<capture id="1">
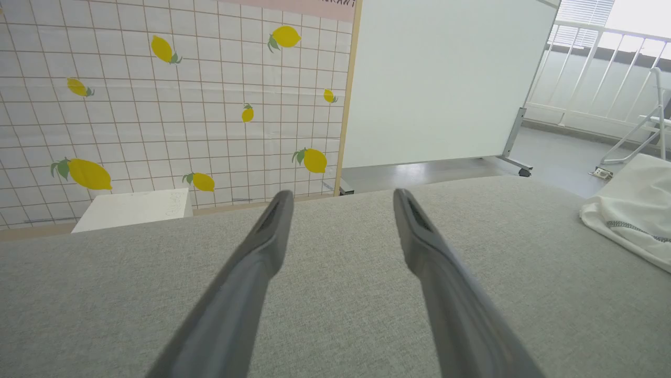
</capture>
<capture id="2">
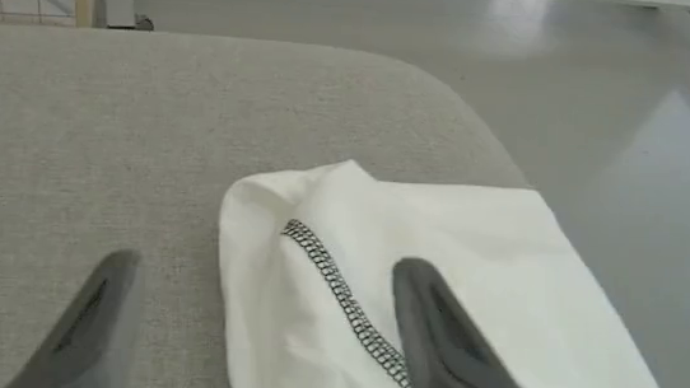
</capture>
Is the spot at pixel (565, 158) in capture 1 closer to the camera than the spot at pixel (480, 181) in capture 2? no
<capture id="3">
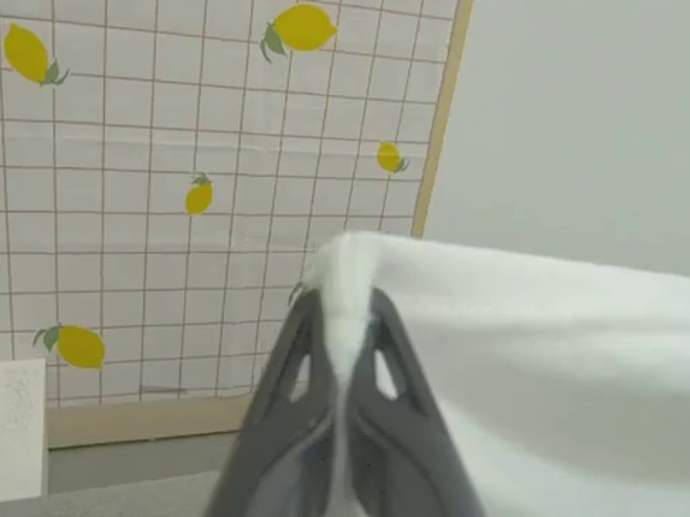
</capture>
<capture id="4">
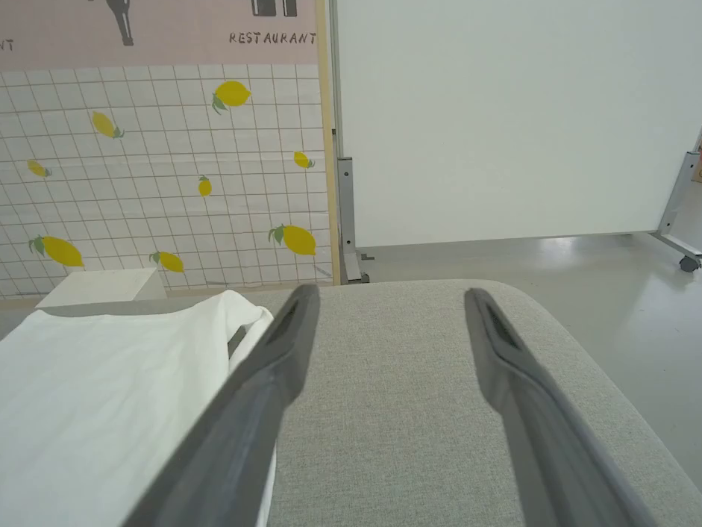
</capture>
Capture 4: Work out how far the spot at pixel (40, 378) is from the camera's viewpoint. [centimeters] about 36.2 cm
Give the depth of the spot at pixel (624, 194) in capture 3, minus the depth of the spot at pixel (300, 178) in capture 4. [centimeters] 40.0 cm
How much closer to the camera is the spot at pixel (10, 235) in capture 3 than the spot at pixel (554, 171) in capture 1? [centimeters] 81.9 cm
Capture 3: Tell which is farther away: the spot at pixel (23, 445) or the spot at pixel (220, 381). the spot at pixel (220, 381)
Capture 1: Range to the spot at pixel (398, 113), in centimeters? about 111.8 cm
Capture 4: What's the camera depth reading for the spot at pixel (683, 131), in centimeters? about 107.1 cm
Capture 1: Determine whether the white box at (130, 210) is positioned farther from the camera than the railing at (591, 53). no
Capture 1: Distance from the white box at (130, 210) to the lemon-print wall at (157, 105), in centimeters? about 26.9 cm
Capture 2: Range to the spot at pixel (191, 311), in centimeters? about 23.0 cm
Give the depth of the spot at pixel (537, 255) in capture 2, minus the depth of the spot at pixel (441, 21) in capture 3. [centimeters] -55.9 cm
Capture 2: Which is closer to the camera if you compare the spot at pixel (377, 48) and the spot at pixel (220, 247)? the spot at pixel (220, 247)
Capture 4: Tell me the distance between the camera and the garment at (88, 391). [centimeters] about 34.6 cm
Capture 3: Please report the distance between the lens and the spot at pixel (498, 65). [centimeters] about 108.3 cm
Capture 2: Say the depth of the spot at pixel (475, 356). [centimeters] about 8.7 cm
